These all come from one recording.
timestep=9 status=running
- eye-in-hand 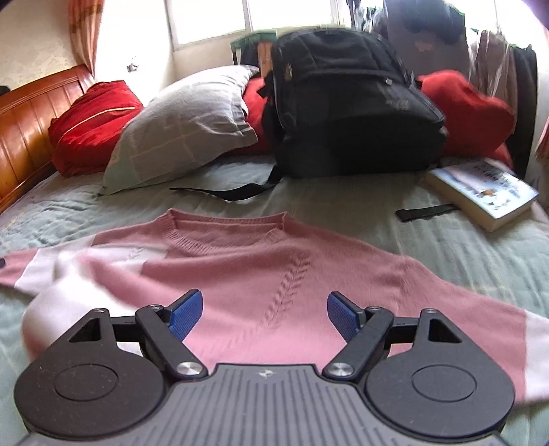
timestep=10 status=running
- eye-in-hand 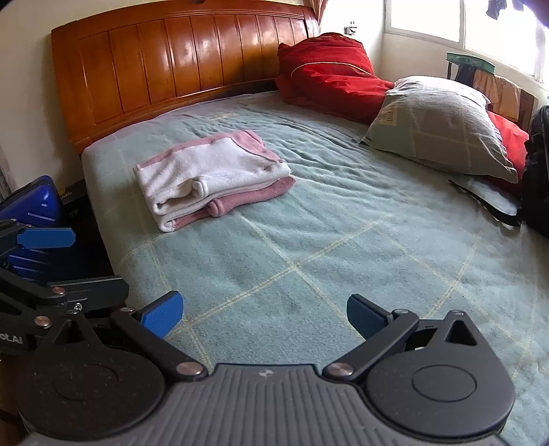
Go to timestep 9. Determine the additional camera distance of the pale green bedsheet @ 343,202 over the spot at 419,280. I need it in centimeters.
Something like 15.9 centimeters.
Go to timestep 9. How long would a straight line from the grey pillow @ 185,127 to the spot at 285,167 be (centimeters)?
Approximately 25.3 centimeters.
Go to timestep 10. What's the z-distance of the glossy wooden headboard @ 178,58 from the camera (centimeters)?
About 85.7 centimeters from the camera.
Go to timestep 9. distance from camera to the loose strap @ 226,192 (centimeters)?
Roughly 45.2 centimeters from the viewpoint.
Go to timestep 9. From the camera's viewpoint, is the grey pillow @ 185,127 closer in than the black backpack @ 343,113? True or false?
false
